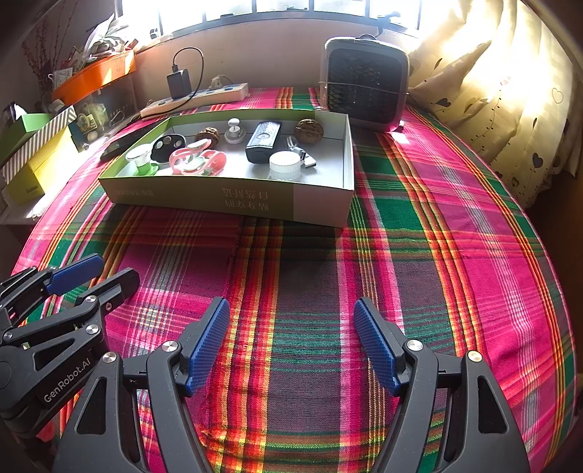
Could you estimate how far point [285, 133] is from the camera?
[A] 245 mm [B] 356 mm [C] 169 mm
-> A
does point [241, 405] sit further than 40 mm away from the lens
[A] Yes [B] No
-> A
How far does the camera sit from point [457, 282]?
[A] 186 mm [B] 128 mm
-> B
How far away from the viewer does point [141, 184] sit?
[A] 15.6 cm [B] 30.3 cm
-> A
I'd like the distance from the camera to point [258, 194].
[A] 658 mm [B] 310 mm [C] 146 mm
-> C
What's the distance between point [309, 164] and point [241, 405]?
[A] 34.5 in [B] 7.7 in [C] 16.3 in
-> B
